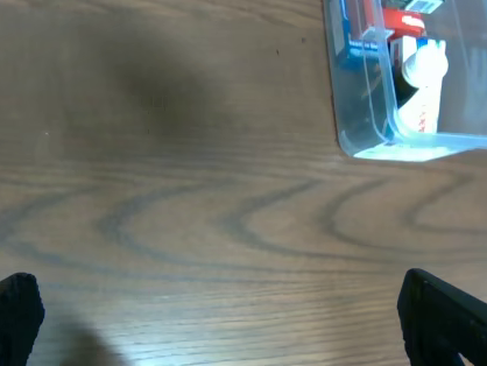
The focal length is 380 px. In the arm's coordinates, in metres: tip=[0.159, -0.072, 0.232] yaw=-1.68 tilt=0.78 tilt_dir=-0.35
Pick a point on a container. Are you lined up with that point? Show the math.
Container: at (479, 121)
Going straight down, the gripper lands at: (143, 276)
Error right in the image ≈ 0.309 m
Error up in the image ≈ 0.148 m
Image right, in the arm's axes = (cos(yaw), sin(yaw)) = (cos(-1.68), sin(-1.68)) = (-0.109, -0.994)
Image up, in the arm's axes = (-sin(yaw), cos(yaw)) = (0.994, -0.109)
Move = error right × image right + error up × image up = 0.309 × (-0.109, -0.994) + 0.148 × (0.994, -0.109) = (0.113, -0.323) m
New position = tip + move = (0.159, -0.072) + (0.113, -0.323) = (0.272, -0.395) m
Distance to move = √(0.113² + (-0.323)²) = 0.342 m
Lined up (within 0.02 m)? 0.342 ≥ 0.02, so no
